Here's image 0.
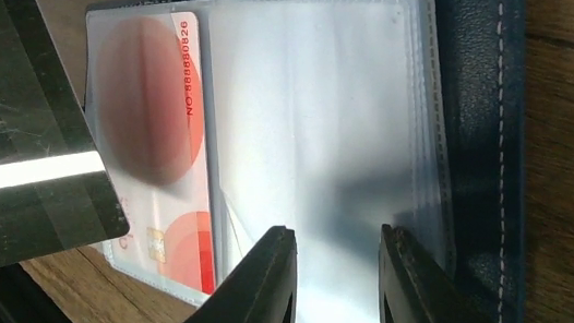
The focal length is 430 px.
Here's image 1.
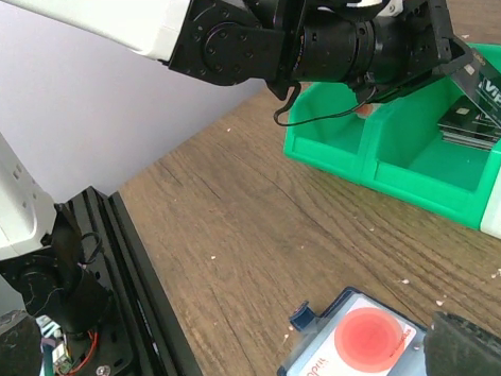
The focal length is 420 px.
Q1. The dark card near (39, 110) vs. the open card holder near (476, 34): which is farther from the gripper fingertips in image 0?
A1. the dark card

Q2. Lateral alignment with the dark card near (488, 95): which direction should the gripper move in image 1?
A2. right

